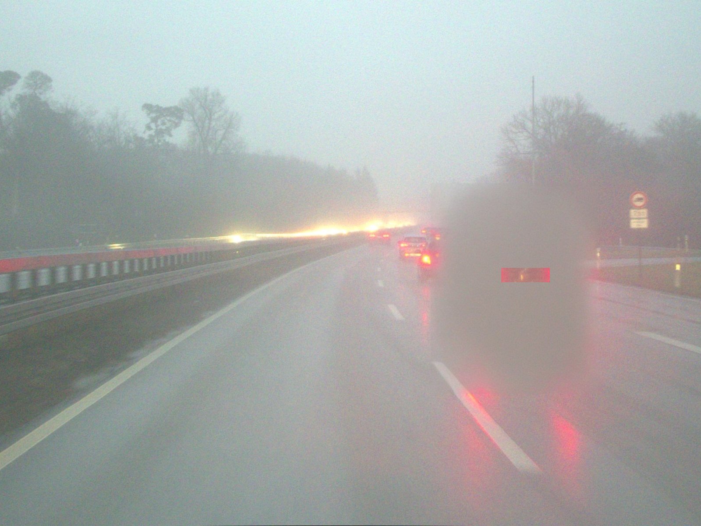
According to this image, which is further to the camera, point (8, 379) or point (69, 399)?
point (8, 379)

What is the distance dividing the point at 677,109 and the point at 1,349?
37993 mm

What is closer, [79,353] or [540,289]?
[79,353]

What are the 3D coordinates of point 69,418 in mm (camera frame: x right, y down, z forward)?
(-2340, 1291, 12492)

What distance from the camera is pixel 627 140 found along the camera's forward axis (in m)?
52.3

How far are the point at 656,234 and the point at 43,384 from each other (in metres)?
39.7

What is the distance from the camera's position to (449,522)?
27.0 ft

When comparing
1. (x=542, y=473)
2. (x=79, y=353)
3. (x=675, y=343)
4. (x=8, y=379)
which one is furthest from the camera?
(x=675, y=343)

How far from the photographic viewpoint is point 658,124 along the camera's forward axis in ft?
171

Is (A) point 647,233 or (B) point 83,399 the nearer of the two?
(B) point 83,399

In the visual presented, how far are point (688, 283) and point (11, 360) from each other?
38952 millimetres

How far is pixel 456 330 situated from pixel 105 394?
27.3ft

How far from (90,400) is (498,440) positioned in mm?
3989

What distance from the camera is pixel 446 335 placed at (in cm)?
2162

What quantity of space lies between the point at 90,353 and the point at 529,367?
671 cm

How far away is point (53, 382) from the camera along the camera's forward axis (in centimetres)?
1517

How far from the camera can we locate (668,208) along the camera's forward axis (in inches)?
2054

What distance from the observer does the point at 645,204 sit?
2061 inches

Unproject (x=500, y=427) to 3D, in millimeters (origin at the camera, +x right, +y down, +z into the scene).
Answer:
(1231, 1338, 12359)

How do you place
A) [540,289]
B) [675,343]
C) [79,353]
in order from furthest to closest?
[675,343] > [540,289] > [79,353]

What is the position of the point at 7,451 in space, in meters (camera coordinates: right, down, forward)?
(-2.46, 1.34, 10.71)

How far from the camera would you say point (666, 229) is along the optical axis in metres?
52.3

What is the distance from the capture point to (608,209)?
52.5 meters
